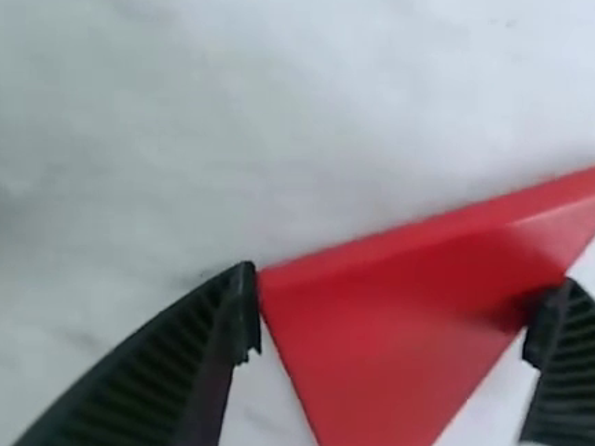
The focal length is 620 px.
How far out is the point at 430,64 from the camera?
0.332 ft

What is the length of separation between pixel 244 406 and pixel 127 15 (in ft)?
0.273

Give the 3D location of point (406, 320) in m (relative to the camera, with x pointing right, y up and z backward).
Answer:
(0.021, -0.019, -0.119)

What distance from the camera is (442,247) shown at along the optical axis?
4.34 inches

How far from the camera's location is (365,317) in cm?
11.8

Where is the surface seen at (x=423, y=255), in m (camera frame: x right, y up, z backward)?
(0.023, -0.006, -0.111)

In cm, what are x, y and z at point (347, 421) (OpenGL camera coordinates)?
(1.1, -4.2, -13.3)

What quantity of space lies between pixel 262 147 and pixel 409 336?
47 mm

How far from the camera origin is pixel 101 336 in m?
0.129

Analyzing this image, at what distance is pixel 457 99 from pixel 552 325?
43 mm

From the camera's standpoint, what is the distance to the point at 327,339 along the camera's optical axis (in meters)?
0.120

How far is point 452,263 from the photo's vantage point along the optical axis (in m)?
0.112

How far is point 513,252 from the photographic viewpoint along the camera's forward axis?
0.363 feet

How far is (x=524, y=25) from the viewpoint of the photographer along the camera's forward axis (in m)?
0.098

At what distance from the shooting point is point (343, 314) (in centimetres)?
11.8

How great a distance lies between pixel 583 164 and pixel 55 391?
0.115m

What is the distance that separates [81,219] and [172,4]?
0.044 meters

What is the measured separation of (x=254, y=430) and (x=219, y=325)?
0.043m
